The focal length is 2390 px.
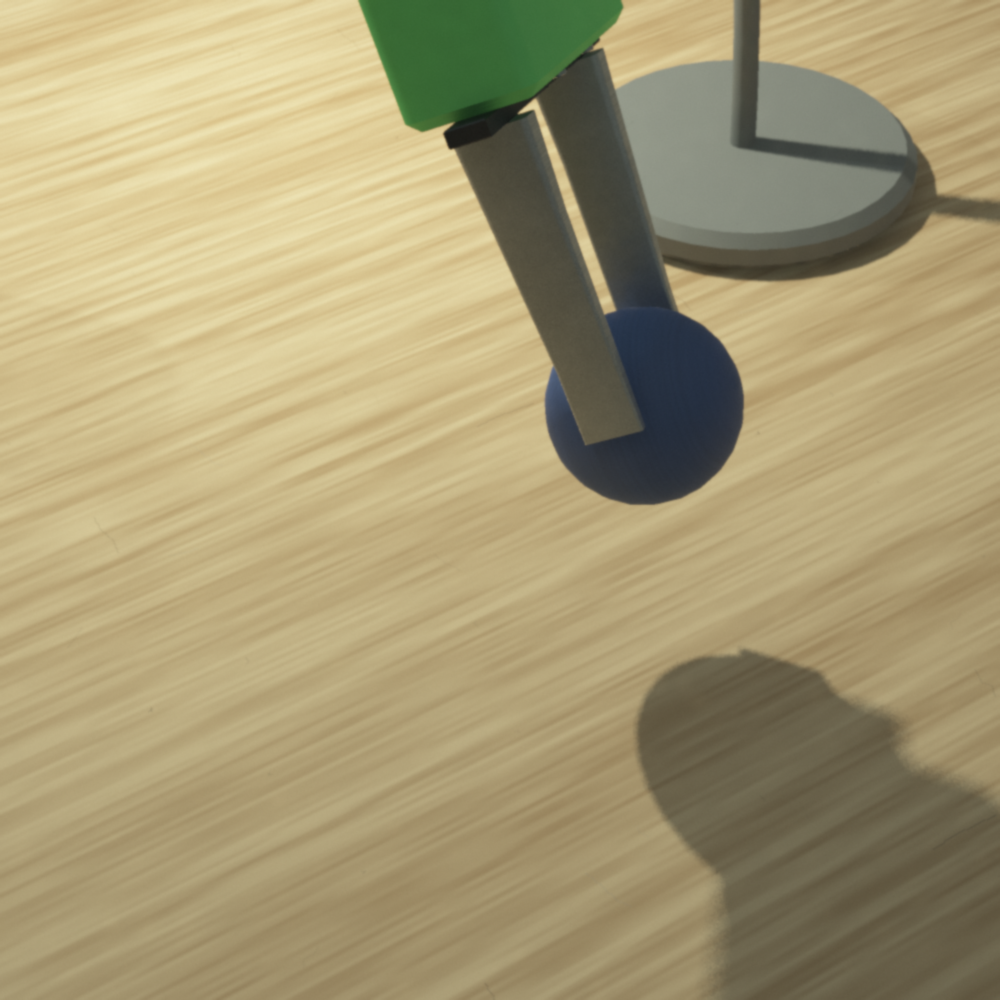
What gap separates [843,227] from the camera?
1.006 metres

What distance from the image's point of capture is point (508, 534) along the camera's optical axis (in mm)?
882

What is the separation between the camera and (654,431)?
2.521 feet

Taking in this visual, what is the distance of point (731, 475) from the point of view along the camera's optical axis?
2.973ft

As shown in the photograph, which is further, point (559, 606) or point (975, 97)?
point (975, 97)

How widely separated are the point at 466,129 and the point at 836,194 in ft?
1.137

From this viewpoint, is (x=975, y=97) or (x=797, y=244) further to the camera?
(x=975, y=97)

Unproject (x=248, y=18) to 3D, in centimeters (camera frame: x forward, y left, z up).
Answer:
(118.1, 12.4, 23.8)

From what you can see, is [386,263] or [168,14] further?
[168,14]

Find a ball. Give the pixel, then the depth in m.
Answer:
[671, 407], 0.768 m

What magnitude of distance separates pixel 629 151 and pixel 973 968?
292mm

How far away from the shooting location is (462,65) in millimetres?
710

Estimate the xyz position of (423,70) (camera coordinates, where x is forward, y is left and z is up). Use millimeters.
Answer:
(715, 23, 129)

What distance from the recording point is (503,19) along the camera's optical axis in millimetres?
702

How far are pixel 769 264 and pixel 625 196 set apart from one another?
20.5 centimetres

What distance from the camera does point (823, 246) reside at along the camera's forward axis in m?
1.004

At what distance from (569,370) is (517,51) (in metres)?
0.107

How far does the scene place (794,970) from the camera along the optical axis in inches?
28.59
